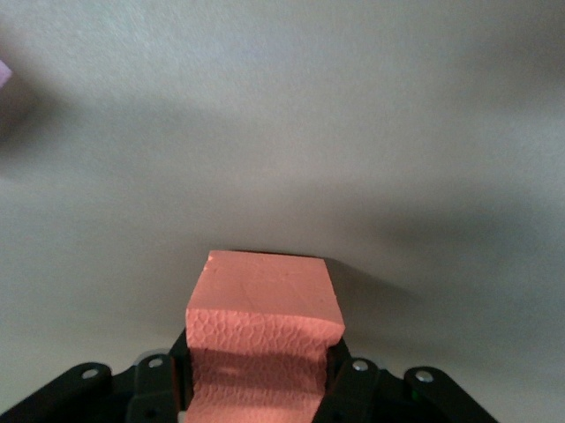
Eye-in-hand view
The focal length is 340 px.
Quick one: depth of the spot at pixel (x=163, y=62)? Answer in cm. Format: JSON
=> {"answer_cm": 16.6}
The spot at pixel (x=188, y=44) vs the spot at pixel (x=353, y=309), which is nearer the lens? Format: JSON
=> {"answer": "spot at pixel (x=188, y=44)"}
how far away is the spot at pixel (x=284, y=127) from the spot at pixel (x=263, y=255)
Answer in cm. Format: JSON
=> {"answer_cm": 6.7}
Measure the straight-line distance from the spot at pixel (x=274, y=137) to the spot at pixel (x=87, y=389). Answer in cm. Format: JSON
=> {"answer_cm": 12.8}
